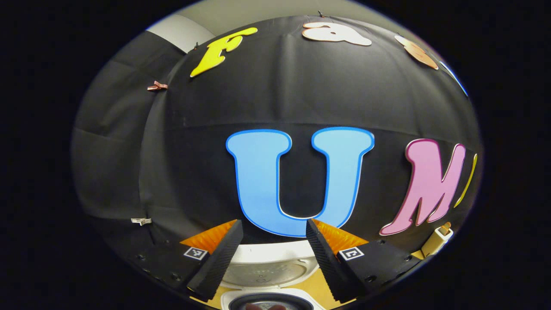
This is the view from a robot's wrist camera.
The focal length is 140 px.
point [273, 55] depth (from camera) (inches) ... 11.7
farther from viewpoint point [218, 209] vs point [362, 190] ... point [218, 209]
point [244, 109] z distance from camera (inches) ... 12.8
